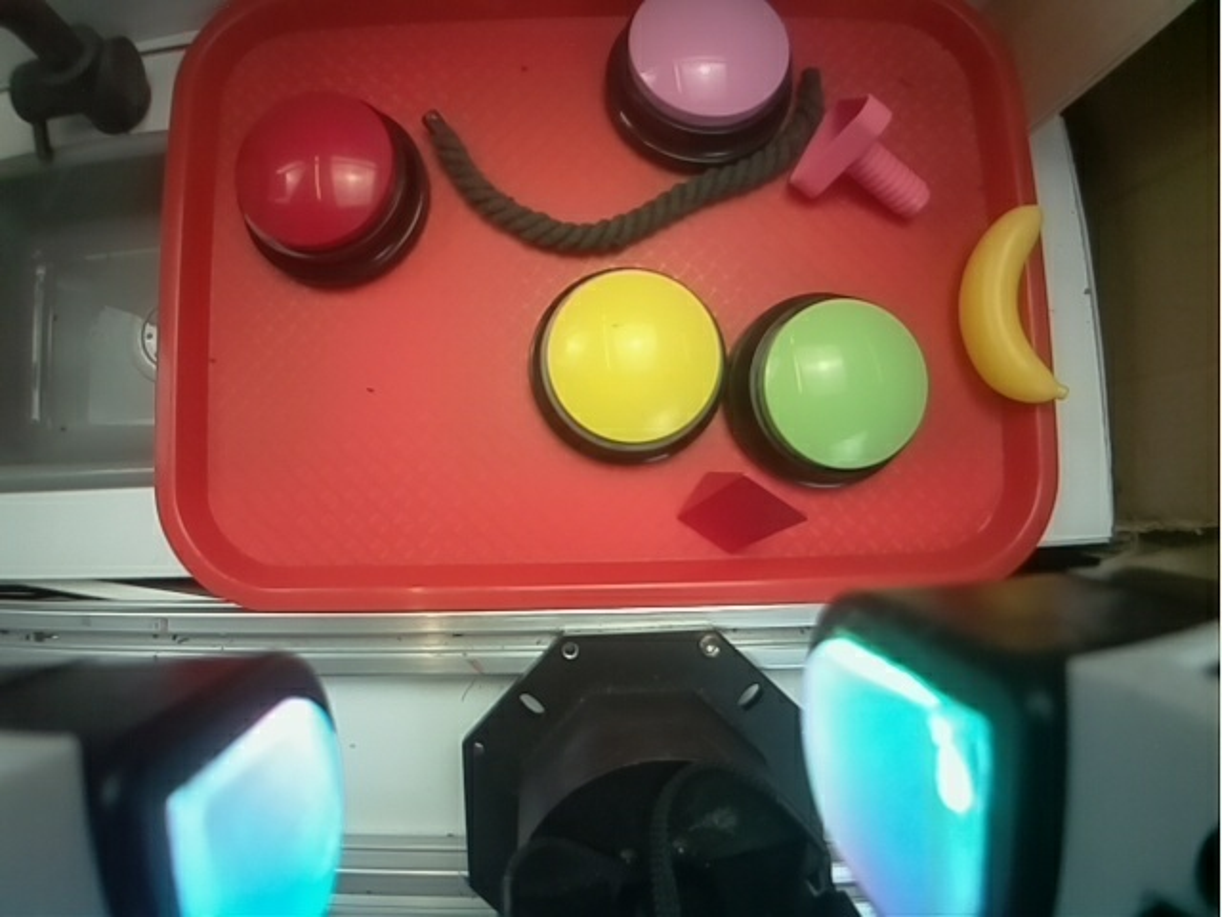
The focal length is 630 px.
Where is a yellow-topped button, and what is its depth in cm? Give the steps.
Position in the image: (631, 362)
Opposite edges: (568, 294), (695, 421)
Size in the image = sqrt((695 - 568)^2 + (421 - 294)^2) = 180 px
Physical size: about 7.6 cm
Depth = focal length * physical size / size in the image = 630 * 7.6 / 180 = 26.6 cm
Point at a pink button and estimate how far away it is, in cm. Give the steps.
Position in the image: (707, 65)
Opposite edges: (627, 64), (789, 64)
Size in the image = 789 - 627 = 162 px
Physical size: about 7.0 cm
Depth = focal length * physical size / size in the image = 630 * 7.0 / 162 = 27.2 cm
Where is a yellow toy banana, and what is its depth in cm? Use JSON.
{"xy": [1007, 308], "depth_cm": 26.5}
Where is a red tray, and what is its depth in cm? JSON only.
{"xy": [270, 518], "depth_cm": 29.2}
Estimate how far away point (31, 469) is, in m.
0.291
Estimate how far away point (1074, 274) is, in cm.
30.0
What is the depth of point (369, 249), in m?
0.279
